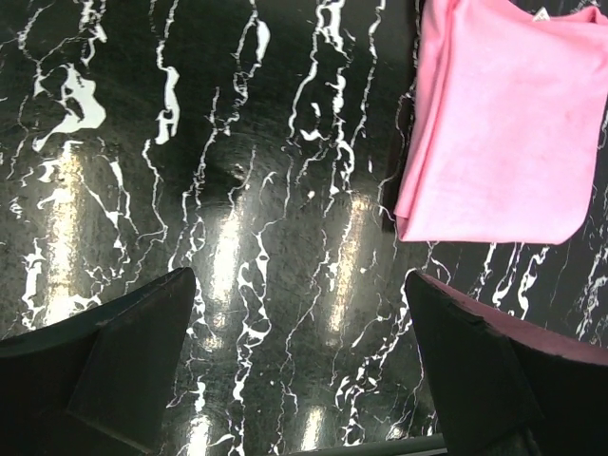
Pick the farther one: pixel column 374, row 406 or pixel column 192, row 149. pixel column 374, row 406
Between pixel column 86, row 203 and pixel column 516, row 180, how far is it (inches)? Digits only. 14.2
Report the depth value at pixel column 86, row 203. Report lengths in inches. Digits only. 9.9
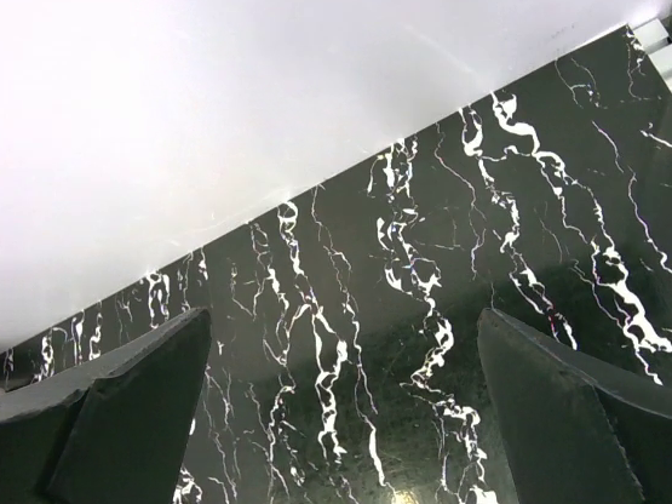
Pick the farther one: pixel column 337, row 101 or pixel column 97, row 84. pixel column 337, row 101
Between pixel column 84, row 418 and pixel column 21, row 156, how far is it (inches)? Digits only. 14.6
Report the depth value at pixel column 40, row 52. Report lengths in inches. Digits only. 11.7
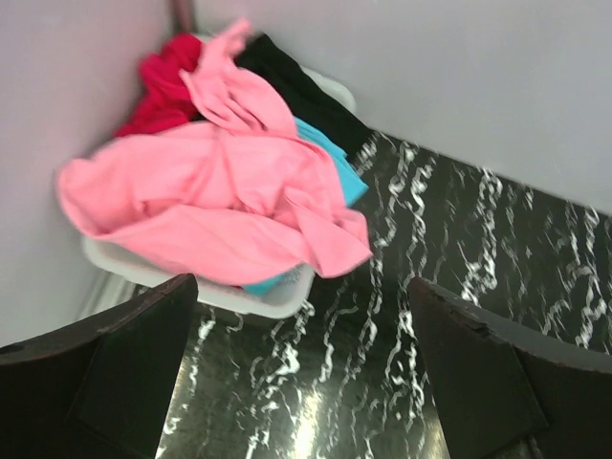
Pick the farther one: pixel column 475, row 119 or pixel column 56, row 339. pixel column 475, row 119
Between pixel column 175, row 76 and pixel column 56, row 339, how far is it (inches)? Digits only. 18.7
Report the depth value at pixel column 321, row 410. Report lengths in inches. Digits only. 20.1
